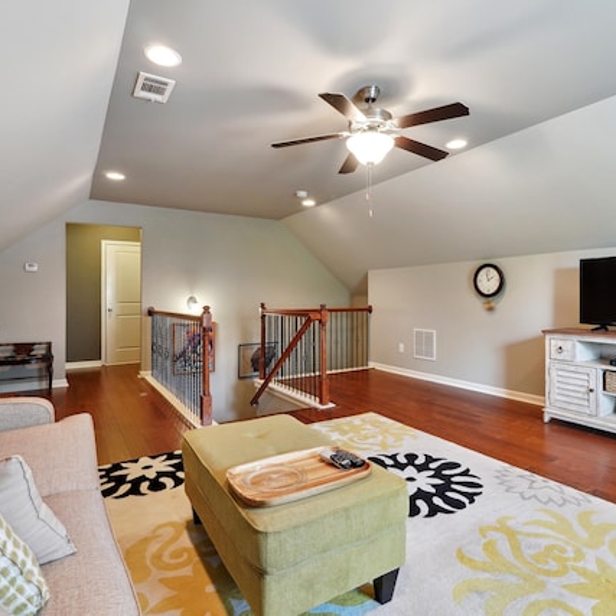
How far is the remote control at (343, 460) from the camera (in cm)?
167.8
